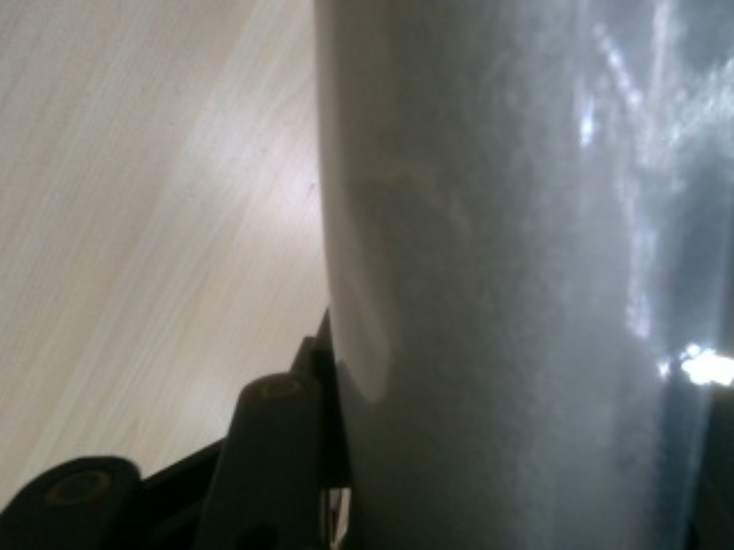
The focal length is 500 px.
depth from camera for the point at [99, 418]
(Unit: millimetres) 277 millimetres
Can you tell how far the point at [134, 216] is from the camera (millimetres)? 232 millimetres
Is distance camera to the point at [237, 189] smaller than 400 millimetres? Yes
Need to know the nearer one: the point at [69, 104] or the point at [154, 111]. The point at [69, 104]
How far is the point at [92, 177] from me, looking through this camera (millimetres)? 203 millimetres
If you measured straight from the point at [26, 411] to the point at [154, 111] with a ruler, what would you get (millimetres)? 142 millimetres
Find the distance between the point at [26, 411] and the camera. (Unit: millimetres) 230 millimetres
